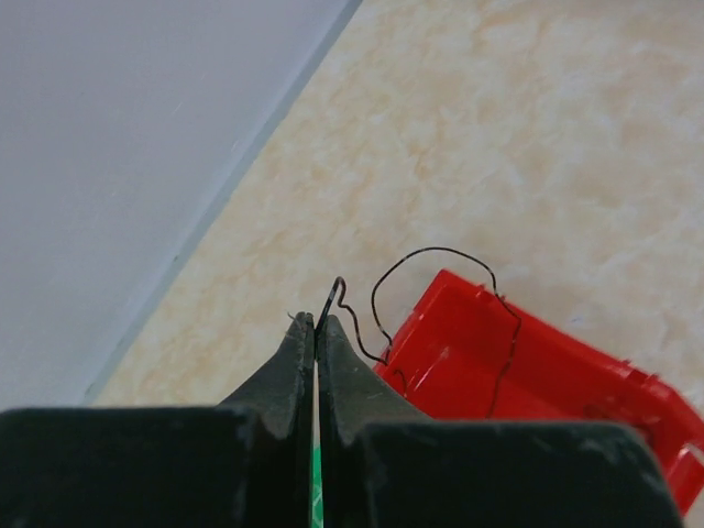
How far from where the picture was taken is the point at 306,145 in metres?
0.497

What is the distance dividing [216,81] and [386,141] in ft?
0.603

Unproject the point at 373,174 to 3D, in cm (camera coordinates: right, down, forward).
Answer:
(1.9, -8.6, 45.7)

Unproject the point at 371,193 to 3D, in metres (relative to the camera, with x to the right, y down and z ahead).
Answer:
(0.017, -0.067, 0.450)

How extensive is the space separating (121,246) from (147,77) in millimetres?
165

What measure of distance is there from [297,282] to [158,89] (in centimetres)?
21.9

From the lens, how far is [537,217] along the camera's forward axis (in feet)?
1.287

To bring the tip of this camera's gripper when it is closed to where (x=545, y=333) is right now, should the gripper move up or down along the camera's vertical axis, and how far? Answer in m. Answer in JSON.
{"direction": "down", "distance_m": 0.021}

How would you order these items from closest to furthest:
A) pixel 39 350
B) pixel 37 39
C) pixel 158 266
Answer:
pixel 37 39, pixel 39 350, pixel 158 266

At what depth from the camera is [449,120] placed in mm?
453

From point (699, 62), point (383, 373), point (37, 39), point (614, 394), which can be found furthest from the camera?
point (699, 62)

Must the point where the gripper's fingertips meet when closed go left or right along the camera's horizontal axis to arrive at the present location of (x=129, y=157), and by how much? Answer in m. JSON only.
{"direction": "left", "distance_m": 0.197}

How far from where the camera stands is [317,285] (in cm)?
43.1

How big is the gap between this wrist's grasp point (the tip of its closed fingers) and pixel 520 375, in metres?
0.240

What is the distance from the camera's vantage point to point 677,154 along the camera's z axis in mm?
377

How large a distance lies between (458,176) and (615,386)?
219 mm

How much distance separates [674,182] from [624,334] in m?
0.125

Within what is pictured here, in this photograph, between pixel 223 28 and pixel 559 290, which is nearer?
pixel 559 290

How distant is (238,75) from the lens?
49.3 centimetres

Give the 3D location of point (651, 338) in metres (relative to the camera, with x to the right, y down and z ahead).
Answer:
(0.203, 0.050, 0.336)

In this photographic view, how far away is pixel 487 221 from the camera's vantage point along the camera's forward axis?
0.404 meters

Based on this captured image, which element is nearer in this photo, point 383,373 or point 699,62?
point 383,373

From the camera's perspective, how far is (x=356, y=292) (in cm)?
41.6

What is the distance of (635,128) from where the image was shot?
1.296 ft

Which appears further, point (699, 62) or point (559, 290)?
point (699, 62)

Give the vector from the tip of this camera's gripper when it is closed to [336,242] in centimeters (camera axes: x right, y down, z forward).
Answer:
(-0.5, -3.9, 29.3)
